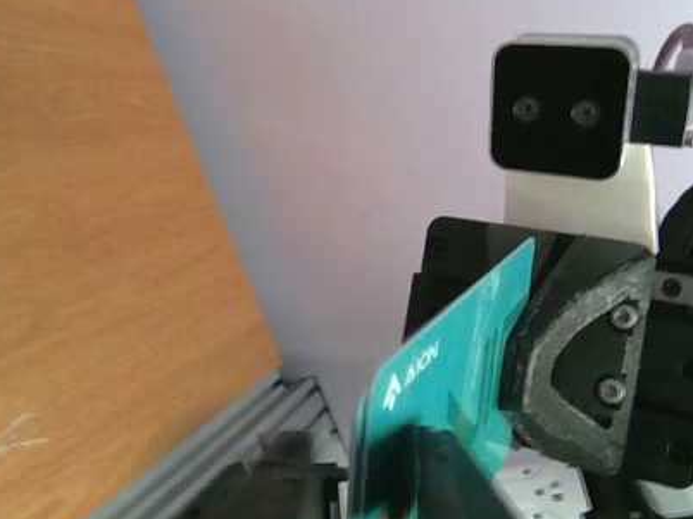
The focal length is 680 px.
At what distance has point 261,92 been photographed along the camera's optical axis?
81.2 cm

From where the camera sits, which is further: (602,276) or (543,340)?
(602,276)

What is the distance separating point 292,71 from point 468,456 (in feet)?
2.475

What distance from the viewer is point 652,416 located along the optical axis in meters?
0.199

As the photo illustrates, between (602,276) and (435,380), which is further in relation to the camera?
(602,276)

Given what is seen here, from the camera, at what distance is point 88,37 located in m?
0.697

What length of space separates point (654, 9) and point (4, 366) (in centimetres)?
66.7

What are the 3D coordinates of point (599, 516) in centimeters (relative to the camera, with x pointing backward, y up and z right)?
(-51.4, -19.4, 19.1)

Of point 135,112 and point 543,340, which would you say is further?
point 135,112

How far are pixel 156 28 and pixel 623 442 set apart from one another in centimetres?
80.4

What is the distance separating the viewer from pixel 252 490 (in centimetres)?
7.9

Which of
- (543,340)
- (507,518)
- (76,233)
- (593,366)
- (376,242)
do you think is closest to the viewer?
(507,518)

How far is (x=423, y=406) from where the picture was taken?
0.100 meters

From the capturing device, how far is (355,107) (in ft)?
2.554

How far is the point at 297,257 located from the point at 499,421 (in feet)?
2.296

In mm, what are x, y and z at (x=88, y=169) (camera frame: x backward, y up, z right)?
(-630, 84, -241)

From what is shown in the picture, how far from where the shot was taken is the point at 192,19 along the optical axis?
82.4 centimetres

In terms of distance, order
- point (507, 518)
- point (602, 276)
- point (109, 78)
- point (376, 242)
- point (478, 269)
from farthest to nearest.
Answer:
point (376, 242) → point (109, 78) → point (478, 269) → point (602, 276) → point (507, 518)

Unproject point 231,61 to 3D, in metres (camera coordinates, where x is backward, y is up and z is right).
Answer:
(-0.816, 0.243, -0.140)

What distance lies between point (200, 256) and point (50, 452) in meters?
0.292

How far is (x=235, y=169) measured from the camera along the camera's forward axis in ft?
2.756

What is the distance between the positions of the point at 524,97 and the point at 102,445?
458 mm

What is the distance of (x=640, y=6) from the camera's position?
0.664 metres
